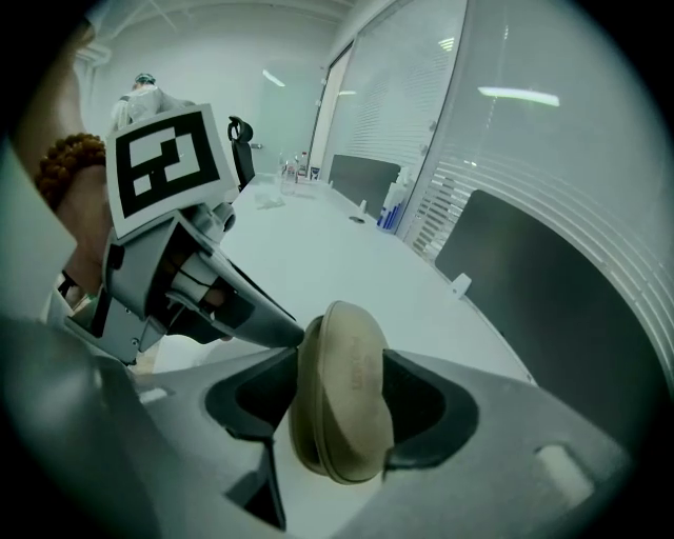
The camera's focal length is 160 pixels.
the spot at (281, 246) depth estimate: 354 millimetres
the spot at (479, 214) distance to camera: 290 millimetres
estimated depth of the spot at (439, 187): 420 millimetres
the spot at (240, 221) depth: 412 millimetres
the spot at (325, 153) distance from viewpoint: 1324 millimetres
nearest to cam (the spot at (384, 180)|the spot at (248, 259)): the spot at (248, 259)
